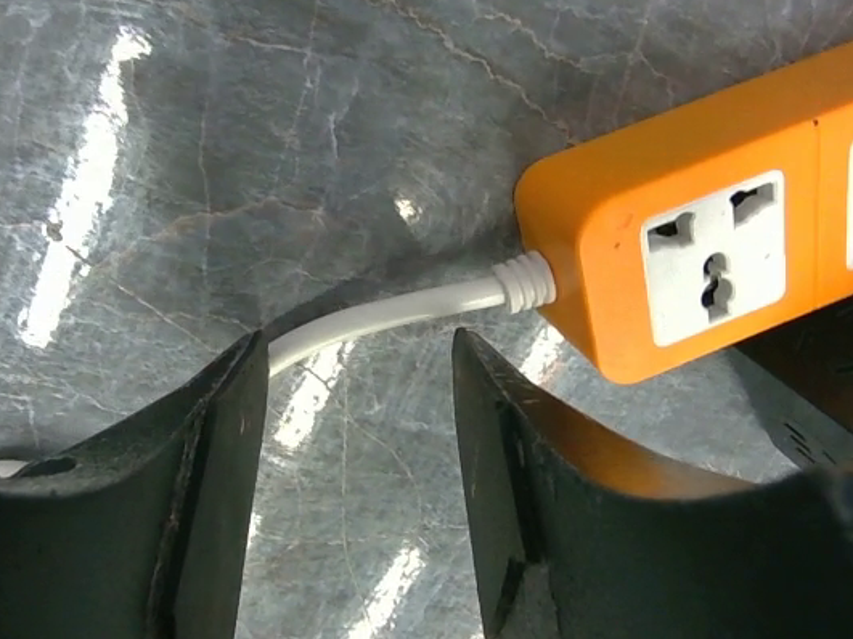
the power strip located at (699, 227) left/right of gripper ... right
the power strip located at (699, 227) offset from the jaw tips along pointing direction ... 0.008m
